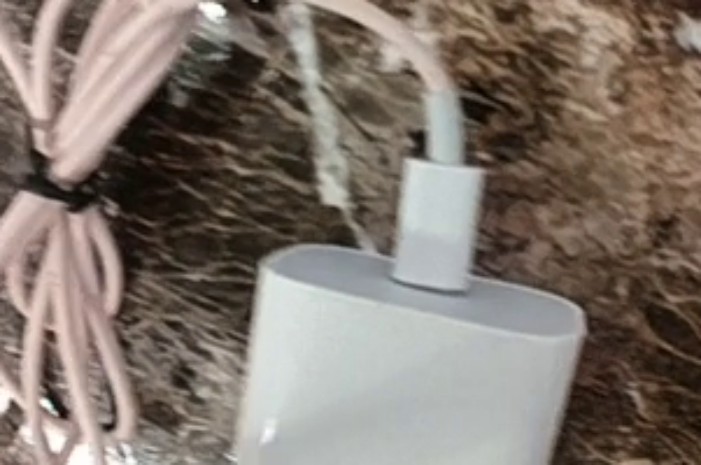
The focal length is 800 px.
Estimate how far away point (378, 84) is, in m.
0.121
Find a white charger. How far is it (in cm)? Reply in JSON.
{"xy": [408, 380], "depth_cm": 9.3}
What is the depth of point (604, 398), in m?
0.116
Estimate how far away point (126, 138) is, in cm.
12.8
